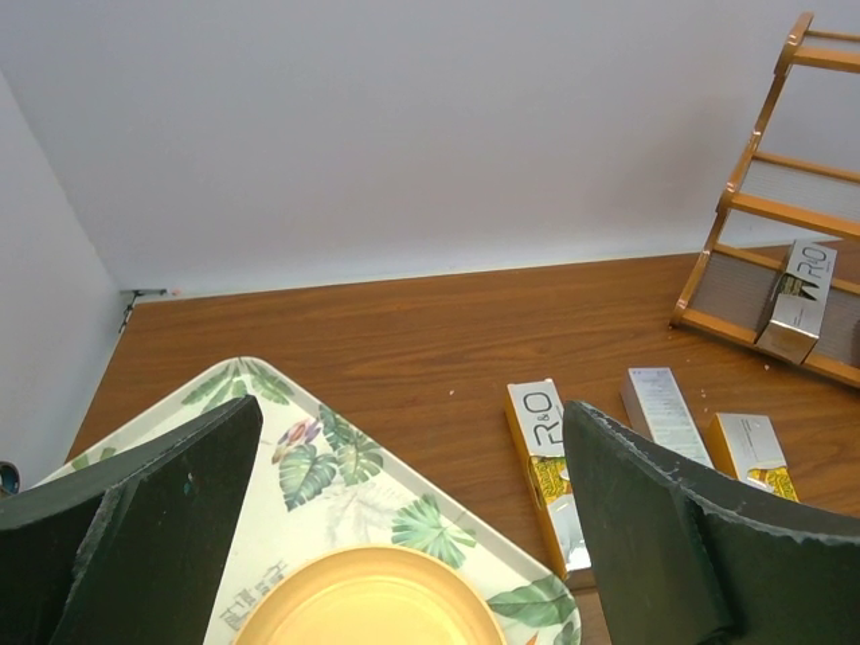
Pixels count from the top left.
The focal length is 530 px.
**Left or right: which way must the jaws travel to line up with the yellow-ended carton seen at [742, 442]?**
right

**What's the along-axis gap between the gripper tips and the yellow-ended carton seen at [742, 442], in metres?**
0.151 m

